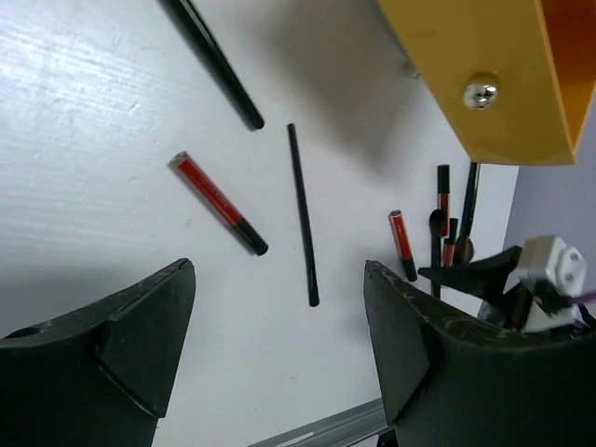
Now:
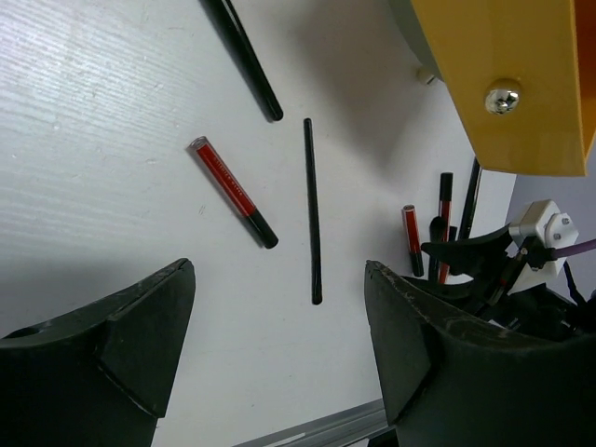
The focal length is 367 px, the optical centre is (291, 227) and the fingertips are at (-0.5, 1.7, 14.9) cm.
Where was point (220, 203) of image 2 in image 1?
[207, 215]
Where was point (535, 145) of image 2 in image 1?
[523, 138]
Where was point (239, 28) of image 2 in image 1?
[212, 41]
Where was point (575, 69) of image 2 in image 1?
[550, 61]
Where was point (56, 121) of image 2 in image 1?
[35, 149]
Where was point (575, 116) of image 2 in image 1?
[555, 108]
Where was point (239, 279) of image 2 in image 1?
[232, 287]
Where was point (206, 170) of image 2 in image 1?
[189, 184]
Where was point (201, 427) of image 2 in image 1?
[205, 431]
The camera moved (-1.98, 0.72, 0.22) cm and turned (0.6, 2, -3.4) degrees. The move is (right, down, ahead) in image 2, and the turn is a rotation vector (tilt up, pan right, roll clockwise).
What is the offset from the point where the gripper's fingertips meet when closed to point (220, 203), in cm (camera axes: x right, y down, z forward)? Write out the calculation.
Same point in image 1: (207, 215)
Lens distortion: small
Corrected for the turn = (207, 215) rotated by (-0.6, -2, 3.4) degrees = (194, 213)
Disparity in x = 194 - 220 = -26 px
Pixels from centre = 194 - 291 = -97 px
Depth = (focal length * move right - pixels from centre * move ahead) / disparity = (367 * (-1.98) - (-97) * 0.22) / (-26) = (-726.66 - (-21.34)) / (-26) = -705.32 / (-26) = 27.1 cm
Right of the camera = (x - centre x) * depth / focal length = (220 - 291) * 27.1 / 367 = -5.2 cm
Down from the camera = (y - centre y) * depth / focal length = (203 - 227) * 27.1 / 367 = -1.8 cm
From the fingertips = (right, down, depth) - fingertips = (-5.2, -1.8, 27.1) - (-0.5, 1.7, 14.9) = (-4.7, -3.5, 12.2) cm
Would closing now pinch that exact spot? no
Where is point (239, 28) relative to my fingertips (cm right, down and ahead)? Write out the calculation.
Same point in image 1: (212, 41)
Lens distortion: small
Corrected for the turn = (212, 41) rotated by (-0.6, -2, 3.4) degrees = (210, 40)
Disparity in x = 210 - 239 = -29 px
Pixels from centre = 210 - 291 = -81 px
Depth = (focal length * move right - pixels from centre * move ahead) / disparity = (367 * (-1.98) - (-81) * 0.22) / (-29) = (-726.66 - (-17.82)) / (-29) = -708.84 / (-29) = 24.4 cm
Right of the camera: about -3.4 cm
Down from the camera: about -13.4 cm
From the fingertips = (right, down, depth) - fingertips = (-3.4, -13.4, 24.4) - (-0.5, 1.7, 14.9) = (-2.9, -15.1, 9.5) cm
Would closing now pinch that exact spot? no
